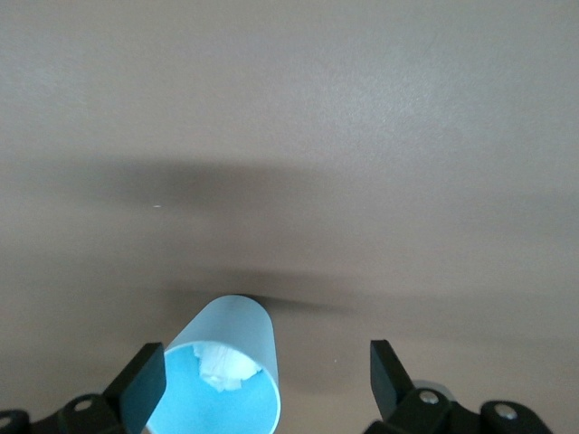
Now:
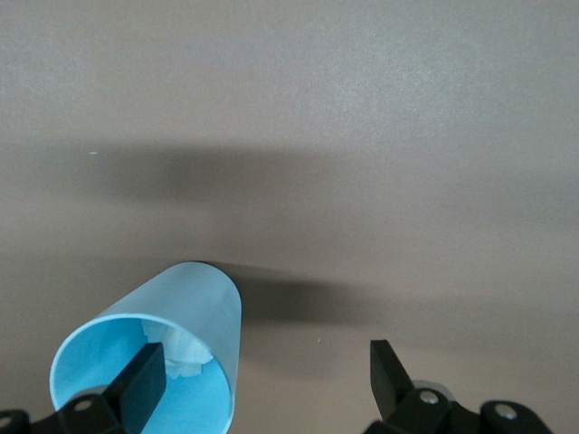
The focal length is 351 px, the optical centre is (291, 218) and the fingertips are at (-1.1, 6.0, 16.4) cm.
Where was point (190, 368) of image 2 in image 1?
[232, 383]
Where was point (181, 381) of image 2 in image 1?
[226, 394]
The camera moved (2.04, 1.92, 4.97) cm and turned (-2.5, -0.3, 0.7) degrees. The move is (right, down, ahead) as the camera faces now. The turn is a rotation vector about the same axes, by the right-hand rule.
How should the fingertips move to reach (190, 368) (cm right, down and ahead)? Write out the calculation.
Same point in image 1: (232, 383)
Lens distortion: small
Without the rotation = (232, 383) rotated by (2.5, 0.3, -0.7) degrees = (237, 365)
Parallax in x = 237 − 190 = 47 px
Pixels from centre = 237 − 291 = -54 px
Depth = (focal length × move right − pixels from centre × move ahead) ÷ parallax = (351 × 2.04 − (-54) × 4.97) ÷ 47 = (716.04 − (-268.38)) ÷ 47 = 984.42 ÷ 47 = 20.9 cm
Right of the camera = (x − centre x) × depth ÷ focal length = (190 − 291) × 20.9 ÷ 351 = -6.0 cm
Down from the camera = (y − centre y) × depth ÷ focal length = (368 − 218) × 20.9 ÷ 351 = 8.9 cm
Offset = (right, down, depth) − fingertips = (-6.0, 8.9, 20.9) − (-1.1, 6.0, 16.4) = (-4.9, 2.9, 4.5) cm
If I closed now, would that point be between the fingertips? no
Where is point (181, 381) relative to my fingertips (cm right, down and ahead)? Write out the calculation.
Same point in image 1: (226, 394)
Lens distortion: small
Without the rotation = (226, 394) rotated by (2.5, 0.3, -0.7) degrees = (231, 376)
Parallax in x = 231 − 181 = 50 px
Pixels from centre = 231 − 291 = -60 px
Depth = (focal length × move right − pixels from centre × move ahead) ÷ parallax = (351 × 2.04 − (-60) × 4.97) ÷ 50 = (716.04 − (-298.2)) ÷ 50 = 1014.24 ÷ 50 = 20.3 cm
Right of the camera = (x − centre x) × depth ÷ focal length = (181 − 291) × 20.3 ÷ 351 = -6.4 cm
Down from the camera = (y − centre y) × depth ÷ focal length = (381 − 218) × 20.3 ÷ 351 = 9.4 cm
Offset = (right, down, depth) − fingertips = (-6.4, 9.4, 20.3) − (-1.1, 6.0, 16.4) = (-5.3, 3.4, 3.9) cm
If I closed now, would that point be between the fingertips? no
